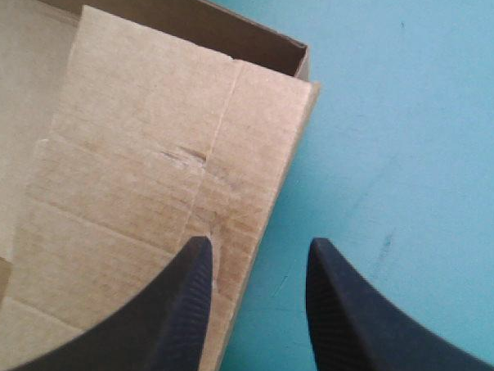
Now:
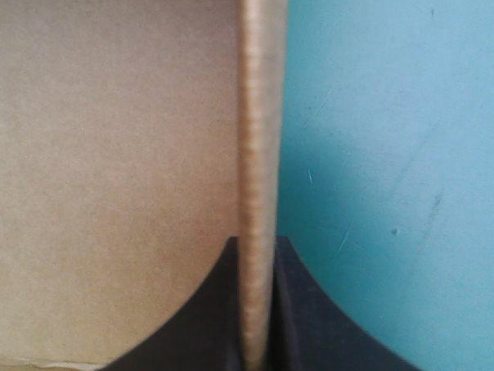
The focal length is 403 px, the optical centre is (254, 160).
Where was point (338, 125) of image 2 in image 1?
hidden
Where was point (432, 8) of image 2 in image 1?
[402, 21]
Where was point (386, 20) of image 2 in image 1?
[350, 27]
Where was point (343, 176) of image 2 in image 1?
[289, 207]
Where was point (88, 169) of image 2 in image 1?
out of view
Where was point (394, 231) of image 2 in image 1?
hidden
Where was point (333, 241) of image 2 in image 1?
[272, 280]
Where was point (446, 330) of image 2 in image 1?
out of view
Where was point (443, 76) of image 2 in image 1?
[406, 103]
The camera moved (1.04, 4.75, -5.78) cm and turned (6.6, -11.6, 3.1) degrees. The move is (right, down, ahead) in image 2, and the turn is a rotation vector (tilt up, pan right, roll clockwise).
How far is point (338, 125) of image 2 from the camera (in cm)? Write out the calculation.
Match in image 1: hidden, so can't triangulate
Depth ≈ 32.0 cm
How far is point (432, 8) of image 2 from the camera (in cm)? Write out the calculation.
Match in image 1: (402, 21)
Lens distortion: small
Corrected for the turn = (402, 21) rotated by (-6.6, 11.6, -3.1) degrees = (489, 50)
Parallax in x = 489 − 432 = 57 px
Pixels from centre = 489 − 254 = 235 px
Depth = (focal length × move right − pixels from centre × move ahead) / parallax = (403 × 1.04 − 235 × (-5.78)) / 57 = (419.12 − (-1358.3)) / 57 = 1777.42 / 57 = 31.2 cm
